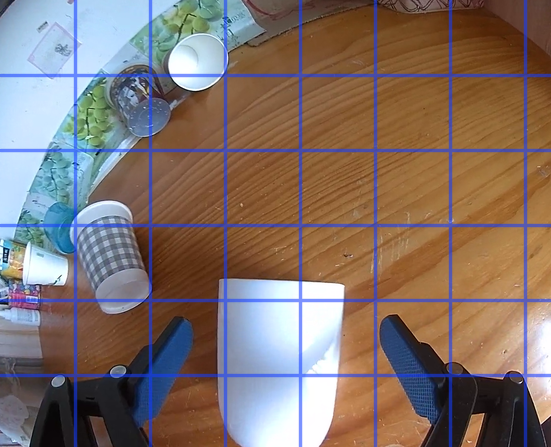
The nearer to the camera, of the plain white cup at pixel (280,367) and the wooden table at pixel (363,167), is the plain white cup.
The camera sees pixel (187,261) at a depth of 195 millimeters.
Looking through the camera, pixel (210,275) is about 182 millimeters away.
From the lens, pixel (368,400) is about 113 millimeters away.
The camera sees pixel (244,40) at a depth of 274 millimeters.
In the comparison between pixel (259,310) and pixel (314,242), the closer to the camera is pixel (259,310).
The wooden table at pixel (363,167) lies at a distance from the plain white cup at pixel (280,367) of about 135 millimeters.
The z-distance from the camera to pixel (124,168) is 293 millimeters.
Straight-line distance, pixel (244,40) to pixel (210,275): 314 millimeters.
